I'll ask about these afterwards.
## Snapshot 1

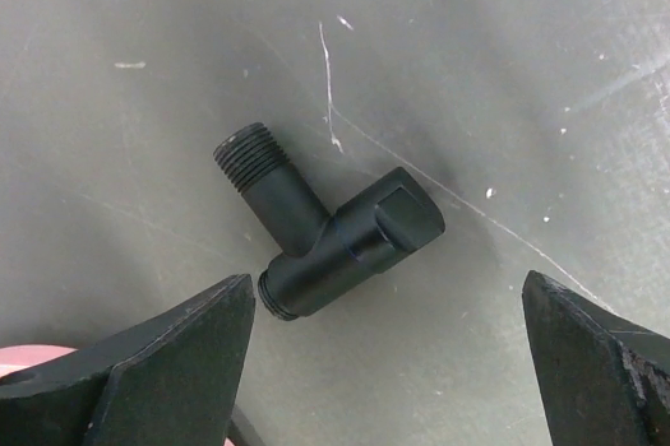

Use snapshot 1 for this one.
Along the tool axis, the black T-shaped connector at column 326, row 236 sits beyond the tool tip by 0.6 inches.
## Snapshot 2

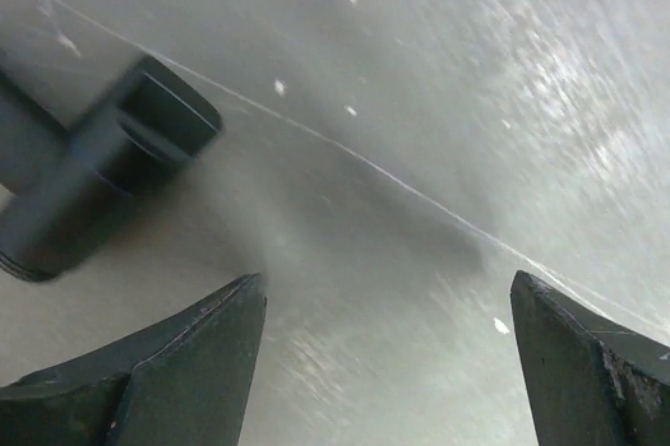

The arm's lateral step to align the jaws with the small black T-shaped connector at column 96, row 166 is 2.6 inches to the left.
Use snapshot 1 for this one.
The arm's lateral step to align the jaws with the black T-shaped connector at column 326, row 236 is 0.7 inches to the left.
